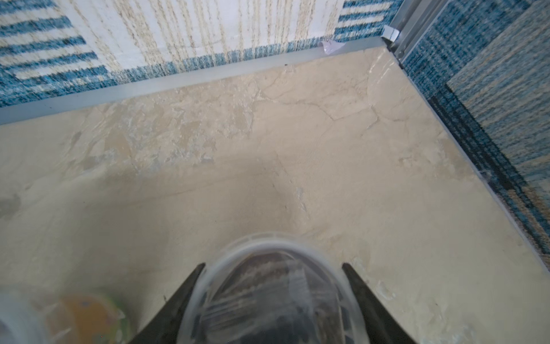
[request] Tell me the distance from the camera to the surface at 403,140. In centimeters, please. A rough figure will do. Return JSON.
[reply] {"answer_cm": 19}
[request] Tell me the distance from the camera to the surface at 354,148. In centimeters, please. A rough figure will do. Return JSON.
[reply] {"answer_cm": 18}
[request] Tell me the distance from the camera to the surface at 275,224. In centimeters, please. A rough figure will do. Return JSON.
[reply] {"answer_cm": 15}
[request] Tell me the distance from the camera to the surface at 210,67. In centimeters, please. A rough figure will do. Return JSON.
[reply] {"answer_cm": 22}
